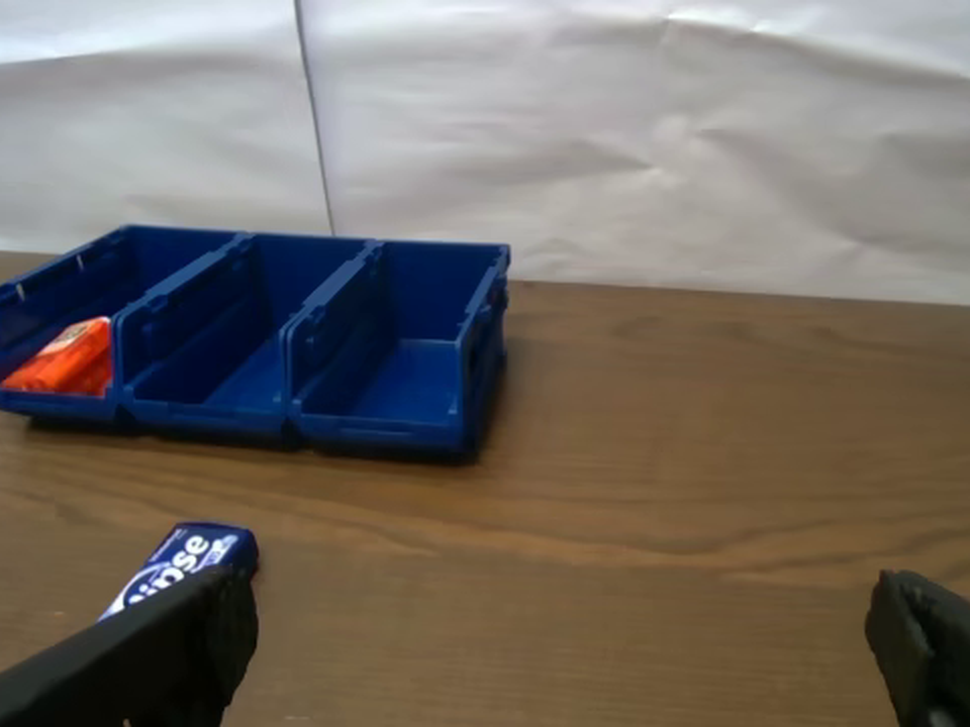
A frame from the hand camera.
<question>How far does the blue box at (322,340) sit from the gripper fingertips?</question>
<answer>31.8 cm</answer>
